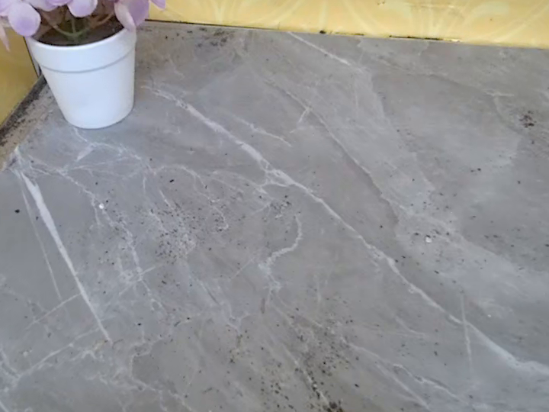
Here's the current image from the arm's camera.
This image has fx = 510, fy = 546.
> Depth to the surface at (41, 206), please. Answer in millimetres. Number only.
276
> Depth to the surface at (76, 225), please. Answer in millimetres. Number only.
268
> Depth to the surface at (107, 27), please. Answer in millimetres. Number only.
297
